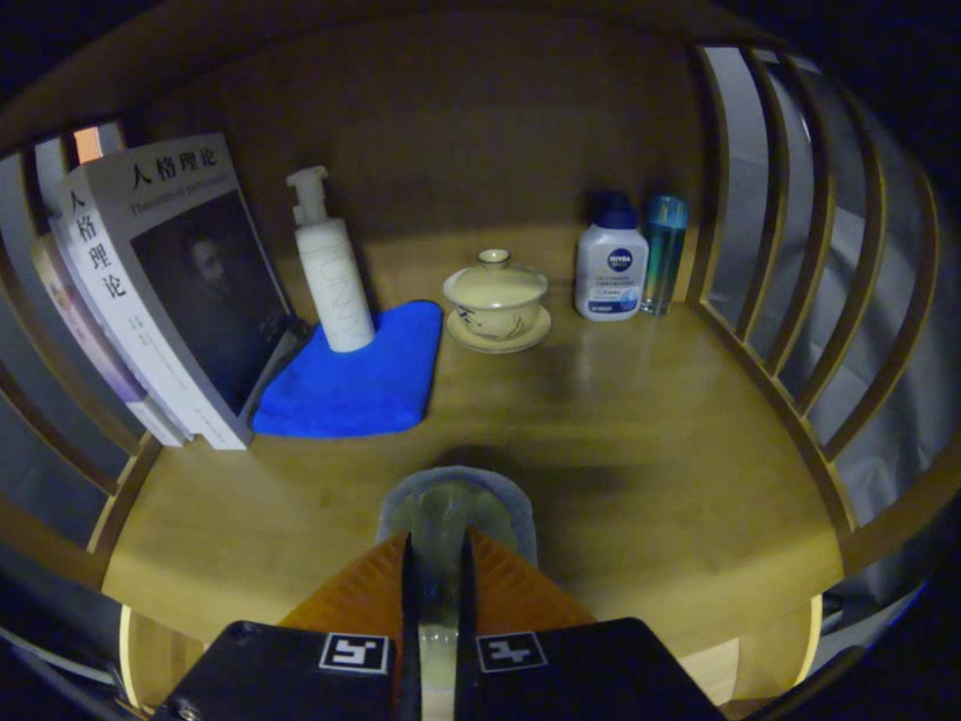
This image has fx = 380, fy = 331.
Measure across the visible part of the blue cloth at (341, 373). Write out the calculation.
True size ≈ 12.7 cm
Edges: (271, 381), (434, 363)
Size in pixels = sqrt((434 - 271)^2 + (381 - 363)^2) = 164 px
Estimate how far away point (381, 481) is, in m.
0.220
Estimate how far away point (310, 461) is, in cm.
23.9
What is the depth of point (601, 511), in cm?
18.3
